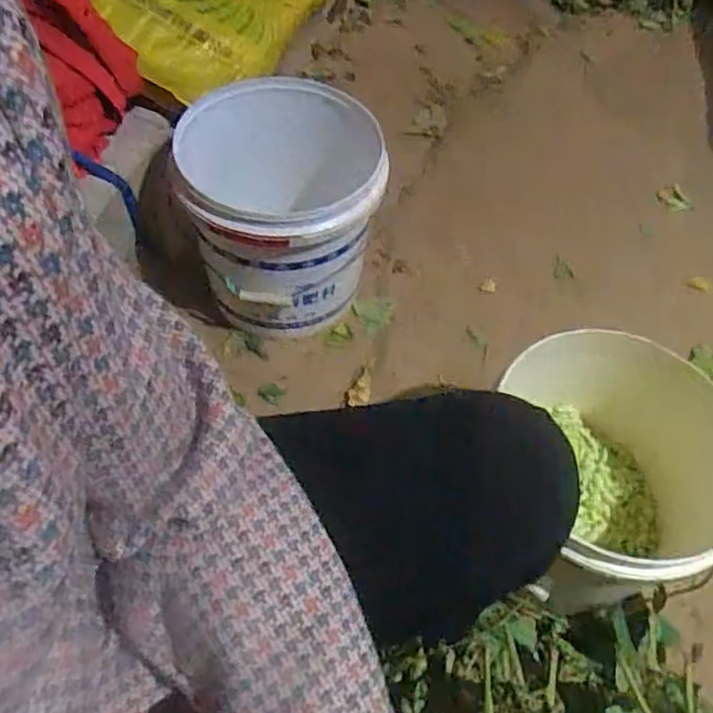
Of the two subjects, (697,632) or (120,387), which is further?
(697,632)

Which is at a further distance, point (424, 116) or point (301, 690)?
point (424, 116)

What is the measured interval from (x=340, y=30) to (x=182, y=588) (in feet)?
3.983

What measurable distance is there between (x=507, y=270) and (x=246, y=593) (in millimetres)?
881

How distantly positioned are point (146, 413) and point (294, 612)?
137 millimetres

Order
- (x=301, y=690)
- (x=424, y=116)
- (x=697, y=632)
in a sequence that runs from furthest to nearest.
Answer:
1. (x=424, y=116)
2. (x=697, y=632)
3. (x=301, y=690)

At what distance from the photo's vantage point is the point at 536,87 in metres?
1.227

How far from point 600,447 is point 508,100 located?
0.740m

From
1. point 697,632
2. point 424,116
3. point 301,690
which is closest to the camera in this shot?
point 301,690

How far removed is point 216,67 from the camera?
2.749 feet

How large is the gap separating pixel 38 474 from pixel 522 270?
3.314ft

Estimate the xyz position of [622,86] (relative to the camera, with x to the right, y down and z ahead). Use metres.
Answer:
(0.471, -0.478, 1.177)

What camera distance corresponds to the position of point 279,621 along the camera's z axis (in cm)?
34.7

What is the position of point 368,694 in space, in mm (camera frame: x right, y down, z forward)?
(6, 174, 342)

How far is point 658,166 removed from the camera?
1135 millimetres

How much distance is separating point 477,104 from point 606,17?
484mm

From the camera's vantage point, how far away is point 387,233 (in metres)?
1.122

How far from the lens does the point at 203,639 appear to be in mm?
350

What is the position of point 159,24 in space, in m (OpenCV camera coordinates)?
(-0.242, -0.409, 0.817)

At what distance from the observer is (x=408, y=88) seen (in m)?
1.233

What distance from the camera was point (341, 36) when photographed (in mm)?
1258

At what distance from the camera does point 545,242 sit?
112.8 centimetres

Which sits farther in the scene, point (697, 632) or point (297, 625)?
point (697, 632)
